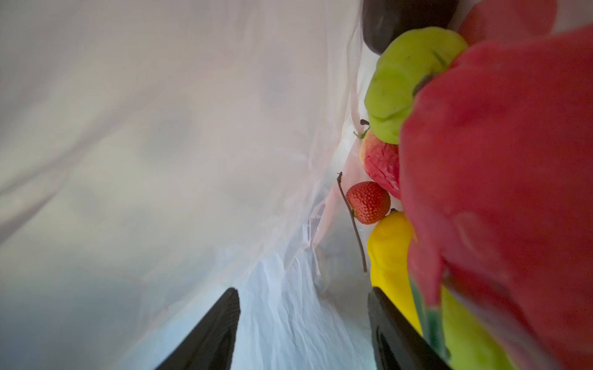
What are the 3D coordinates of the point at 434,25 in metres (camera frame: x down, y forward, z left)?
(-0.091, 0.130, -0.082)

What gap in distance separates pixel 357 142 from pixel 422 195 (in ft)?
0.500

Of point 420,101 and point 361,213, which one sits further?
point 361,213

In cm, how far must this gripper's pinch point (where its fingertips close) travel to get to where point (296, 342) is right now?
14.7

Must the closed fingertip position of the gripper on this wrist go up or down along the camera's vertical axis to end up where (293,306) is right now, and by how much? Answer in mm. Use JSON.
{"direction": "down", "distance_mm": 73}

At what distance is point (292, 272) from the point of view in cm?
22.8

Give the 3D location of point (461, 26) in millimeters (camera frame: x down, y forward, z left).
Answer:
(-93, 133, -101)

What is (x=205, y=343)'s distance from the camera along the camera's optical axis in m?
0.063

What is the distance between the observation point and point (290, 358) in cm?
20.1

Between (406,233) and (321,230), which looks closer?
(406,233)

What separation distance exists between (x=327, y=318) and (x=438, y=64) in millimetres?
216

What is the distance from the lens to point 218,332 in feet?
0.237

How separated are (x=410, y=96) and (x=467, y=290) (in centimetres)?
9.7

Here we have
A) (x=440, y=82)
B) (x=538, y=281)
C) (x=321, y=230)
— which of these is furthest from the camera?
(x=321, y=230)

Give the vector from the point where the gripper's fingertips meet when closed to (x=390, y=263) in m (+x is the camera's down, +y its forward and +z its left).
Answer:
(0.009, 0.063, -0.067)

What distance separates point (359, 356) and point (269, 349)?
0.089 meters

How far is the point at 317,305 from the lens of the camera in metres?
0.212

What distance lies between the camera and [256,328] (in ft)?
0.729

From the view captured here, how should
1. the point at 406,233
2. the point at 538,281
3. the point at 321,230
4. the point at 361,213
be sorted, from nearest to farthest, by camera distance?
the point at 538,281 < the point at 406,233 < the point at 361,213 < the point at 321,230

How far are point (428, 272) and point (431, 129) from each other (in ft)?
0.140

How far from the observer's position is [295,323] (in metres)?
0.209

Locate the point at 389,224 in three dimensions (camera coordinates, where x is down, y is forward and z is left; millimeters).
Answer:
(35, 173, -72)

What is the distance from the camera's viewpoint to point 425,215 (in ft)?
0.215

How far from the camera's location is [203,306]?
0.269 m

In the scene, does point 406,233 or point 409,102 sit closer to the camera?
point 409,102

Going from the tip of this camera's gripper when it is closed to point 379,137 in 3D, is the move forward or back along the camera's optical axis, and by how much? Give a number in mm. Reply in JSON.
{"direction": "forward", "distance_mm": 56}

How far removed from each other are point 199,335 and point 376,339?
0.066m
